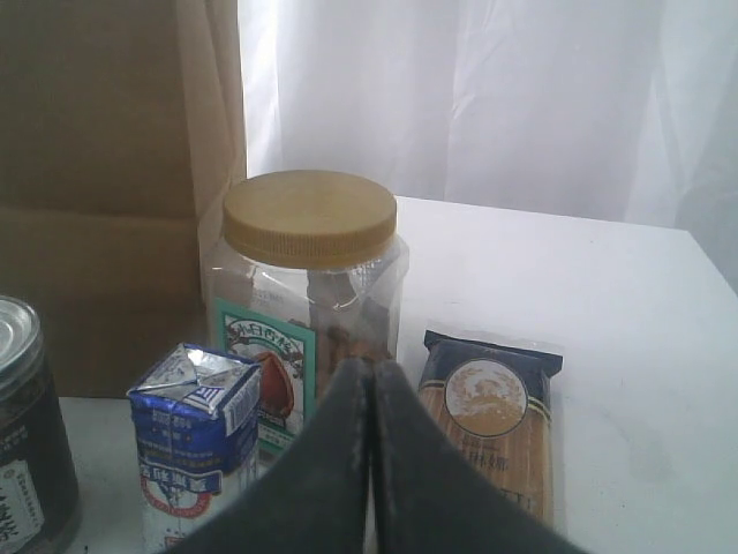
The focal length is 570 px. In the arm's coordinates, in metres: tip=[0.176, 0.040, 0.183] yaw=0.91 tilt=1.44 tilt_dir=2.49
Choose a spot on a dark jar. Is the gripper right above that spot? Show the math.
Dark jar: at (29, 428)
Where the gripper would land: below the image
Error right in the image ≈ -0.142 m
Error up in the image ≈ 0.092 m
Image right, in the arm's axes = (cos(yaw), sin(yaw)) = (cos(0.91), sin(0.91)) = (0.614, 0.790)
Image up, in the arm's axes = (-sin(yaw), cos(yaw)) = (-0.790, 0.614)
Move = error right × image right + error up × image up = -0.142 × (0.614, 0.790) + 0.092 × (-0.790, 0.614) = (-0.160, -0.056) m
Goal = tip + move = (0.176, 0.040) + (-0.160, -0.056) = (0.016, -0.016) m
Distance to move = √((-0.160)² + (-0.056)²) = 0.170 m
Lined up (within 0.02 m)? 0.170 ≥ 0.02, so no
